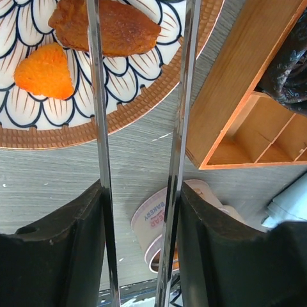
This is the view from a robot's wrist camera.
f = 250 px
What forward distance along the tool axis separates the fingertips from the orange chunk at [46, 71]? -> For the fingertips to be even with the orange chunk at [46, 71], the arm must advance 5.2 centimeters.
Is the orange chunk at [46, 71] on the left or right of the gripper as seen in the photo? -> The lateral correction needed for the orange chunk at [46, 71] is to the left.
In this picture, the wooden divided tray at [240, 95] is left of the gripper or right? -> Compared with the jaws, the wooden divided tray at [240, 95] is off to the right.
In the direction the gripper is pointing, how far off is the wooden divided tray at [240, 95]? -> Depth-wise, along the approach, the wooden divided tray at [240, 95] lies in front of the fingers by 8.8 centimeters.
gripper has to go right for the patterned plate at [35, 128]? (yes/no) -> No.
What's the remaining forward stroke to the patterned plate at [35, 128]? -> The fingertips would come level with the patterned plate at [35, 128] after a forward move of 3.9 centimeters.
